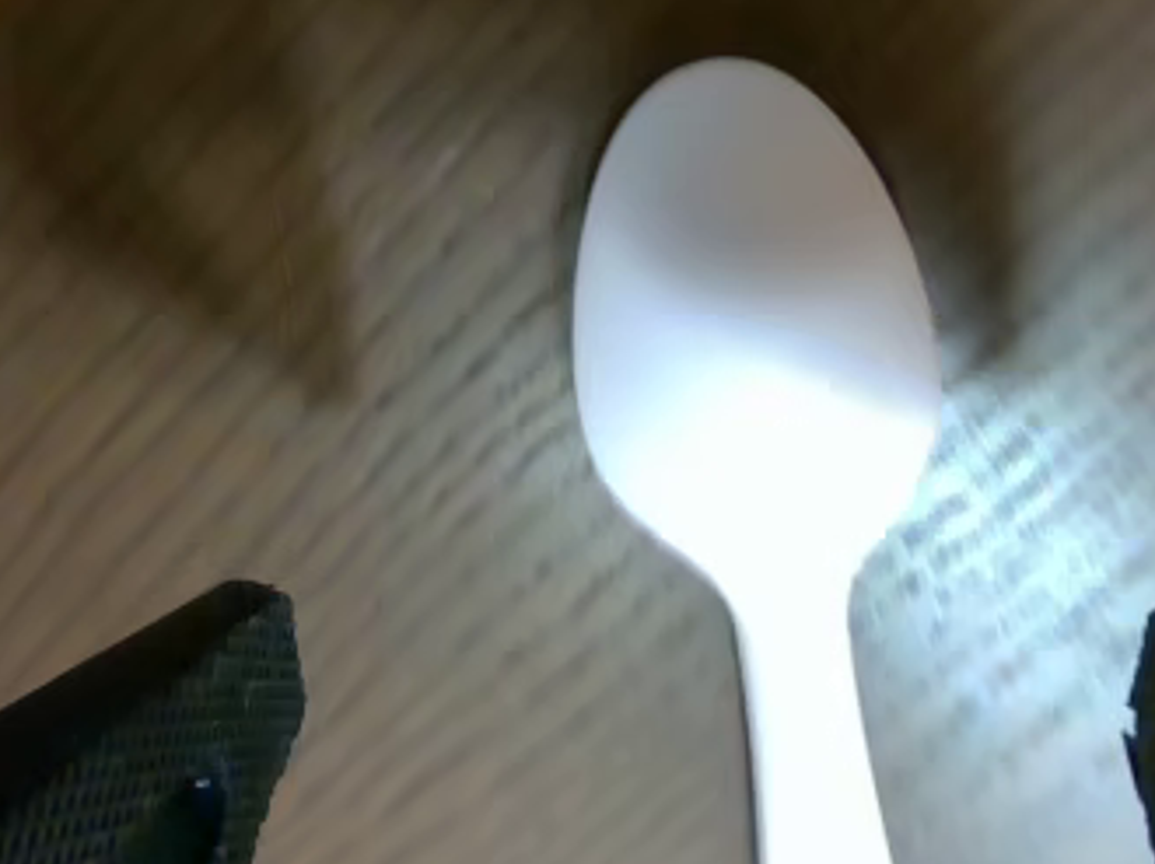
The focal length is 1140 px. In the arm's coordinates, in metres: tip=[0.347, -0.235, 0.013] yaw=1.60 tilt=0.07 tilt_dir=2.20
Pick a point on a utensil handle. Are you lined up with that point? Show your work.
Utensil handle: pixel (824, 837)
Going straight down, the gripper lands at: (694, 533)
Error right in the picture ≈ 0.016 m
Error up in the picture ≈ -0.047 m
Picture right, in the arm's axes = (cos(yaw), sin(yaw)) = (cos(1.60), sin(1.60)) = (-0.029, 1.000)
Picture up, in the arm's axes = (-sin(yaw), cos(yaw)) = (-1.000, -0.029)
Move = error right * picture right + error up * picture up = 0.016 * (-0.029, 1.000) + (-0.047) * (-1.000, -0.029) = (0.047, 0.017) m
Goal = tip + move = (0.347, -0.235) + (0.047, 0.017) = (0.394, -0.218) m
Length of the move = sqrt(0.047^2 + 0.017^2) = 0.050 m
Lined up (within 0.02 m)? 0.050 >= 0.02, so no
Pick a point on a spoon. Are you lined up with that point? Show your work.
Spoon: pixel (761, 383)
Going straight down, the gripper lands at: (694, 533)
Error right in the picture ≈ 0.007 m
Error up in the picture ≈ 0.018 m
Picture right, in the arm's axes = (cos(yaw), sin(yaw)) = (cos(1.60), sin(1.60)) = (-0.029, 1.000)
Picture up, in the arm's axes = (-sin(yaw), cos(yaw)) = (-1.000, -0.029)
Move = error right * picture right + error up * picture up = 0.007 * (-0.029, 1.000) + 0.018 * (-1.000, -0.029) = (-0.018, 0.006) m
Goal = tip + move = (0.347, -0.235) + (-0.018, 0.006) = (0.329, -0.229) m
Length of the move = sqrt((-0.018)^2 + 0.006^2) = 0.019 m
Lined up (within 0.02 m)? 0.019 < 0.02, so yes
